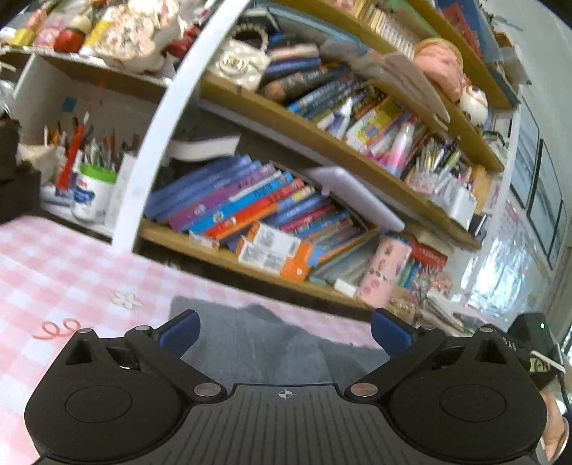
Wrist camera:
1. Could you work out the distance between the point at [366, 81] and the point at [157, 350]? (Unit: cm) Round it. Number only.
67
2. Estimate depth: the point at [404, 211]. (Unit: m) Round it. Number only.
0.71
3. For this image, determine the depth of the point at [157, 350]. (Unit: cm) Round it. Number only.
8
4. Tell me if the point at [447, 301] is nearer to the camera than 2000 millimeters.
Yes
